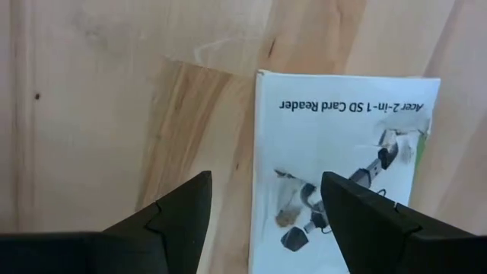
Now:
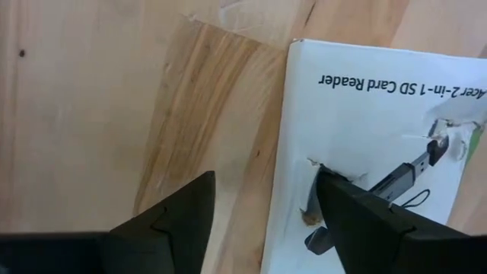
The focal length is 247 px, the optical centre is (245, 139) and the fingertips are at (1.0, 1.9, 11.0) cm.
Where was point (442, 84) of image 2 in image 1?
[384, 102]
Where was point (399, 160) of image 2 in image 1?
[355, 165]
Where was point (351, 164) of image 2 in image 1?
[312, 171]
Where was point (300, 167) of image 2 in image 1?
[271, 177]
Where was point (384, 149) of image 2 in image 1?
[339, 156]
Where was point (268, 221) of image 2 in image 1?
[251, 223]
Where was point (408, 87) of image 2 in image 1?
[356, 106]
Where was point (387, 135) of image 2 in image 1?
[341, 145]
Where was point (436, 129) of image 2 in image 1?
[385, 138]
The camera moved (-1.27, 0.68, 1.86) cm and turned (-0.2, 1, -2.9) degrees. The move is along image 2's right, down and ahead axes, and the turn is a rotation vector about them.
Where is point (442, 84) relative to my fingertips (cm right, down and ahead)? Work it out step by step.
Match in image 1: (384, 102)
Lens distortion: small
Corrected for the turn = (384, 102) rotated by (0.2, -1, 2.9) degrees = (380, 108)
Parallax in x = 380 - 442 = -62 px
Pixels from centre = 380 - 245 = 135 px
Depth = (focal length × move right - pixels from centre × move ahead) / parallax = (247 × (-1.27) - 135 × 1.86) / (-62) = (-313.69 - 251.1) / (-62) = -564.79 / (-62) = 9.1 cm
Right of the camera = (x - centre x) × depth / focal length = (442 - 245) × 9.1 / 247 = 7.3 cm
Down from the camera = (y - centre y) × depth / focal length = (84 - 139) × 9.1 / 247 = -2.0 cm
From the fingertips = (right, down, depth) - fingertips = (7.3, -2.0, 9.1) - (1.0, 1.9, 11.0) = (6.3, -3.9, -1.9) cm
Would the fingertips close on that exact spot? no
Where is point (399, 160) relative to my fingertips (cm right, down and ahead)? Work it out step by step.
Match in image 1: (355, 165)
Lens distortion: small
Corrected for the turn = (355, 165) rotated by (0.2, -1, 2.9) degrees = (348, 169)
Parallax in x = 348 - 399 = -51 px
Pixels from centre = 348 - 245 = 103 px
Depth = (focal length × move right - pixels from centre × move ahead) / parallax = (247 × (-1.27) - 103 × 1.86) / (-51) = (-313.69 - 191.58) / (-51) = -505.27 / (-51) = 9.9 cm
Right of the camera = (x - centre x) × depth / focal length = (399 - 245) × 9.9 / 247 = 6.2 cm
Down from the camera = (y - centre y) × depth / focal length = (160 - 139) × 9.9 / 247 = 0.8 cm
From the fingertips = (right, down, depth) - fingertips = (6.2, 0.8, 9.9) - (1.0, 1.9, 11.0) = (5.2, -1.1, -1.1) cm
Would the fingertips close on that exact spot? no
